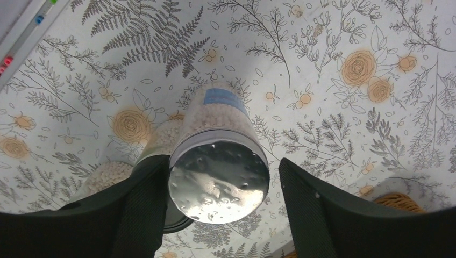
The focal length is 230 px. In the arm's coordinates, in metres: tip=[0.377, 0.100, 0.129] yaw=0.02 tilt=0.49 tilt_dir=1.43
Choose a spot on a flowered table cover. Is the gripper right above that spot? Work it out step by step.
Flowered table cover: at (337, 65)
Where the gripper would land: (225, 160)
Offset right in the picture ≈ 0.132 m
Offset up in the picture ≈ 0.045 m
Picture right, in the arm's axes = (cos(yaw), sin(yaw)) = (cos(0.02), sin(0.02)) = (1.000, 0.020)
Picture up, in the arm's axes = (-sin(yaw), cos(yaw)) = (-0.020, 1.000)
Move = offset right × picture right + offset up × picture up = 0.132 × (1.000, 0.020) + 0.045 × (-0.020, 1.000) = (0.131, 0.048) m
New position = tip + move = (0.377, 0.100) + (0.131, 0.048) = (0.508, 0.148) m
Distance to move = √(0.131² + 0.048²) = 0.140 m
Lined up (within 0.02 m)? 0.140 ≥ 0.02, so no
